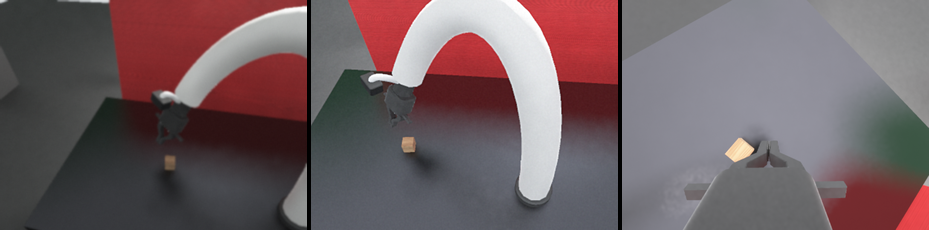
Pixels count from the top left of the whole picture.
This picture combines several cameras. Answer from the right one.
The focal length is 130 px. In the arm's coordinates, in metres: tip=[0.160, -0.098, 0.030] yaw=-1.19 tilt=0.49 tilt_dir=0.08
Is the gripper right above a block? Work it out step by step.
Block: pixel (740, 150)
Spot straight below the gripper: (765, 143)
Error right in the picture ≈ -0.042 m
Error up in the picture ≈ -0.008 m
Picture right, in the arm's axes = (cos(yaw), sin(yaw)) = (cos(-1.19), sin(-1.19)) = (0.372, -0.928)
Picture up, in the arm's axes = (-sin(yaw), cos(yaw)) = (0.928, 0.372)
Move = error right * picture right + error up * picture up = -0.042 * (0.372, -0.928) + (-0.008) * (0.928, 0.372) = (-0.023, 0.036) m
New position = tip + move = (0.160, -0.098) + (-0.023, 0.036) = (0.137, -0.062) m
Distance to move = sqrt((-0.023)^2 + 0.036^2) = 0.043 m
Lined up (within 0.02 m)? 0.043 >= 0.02, so no
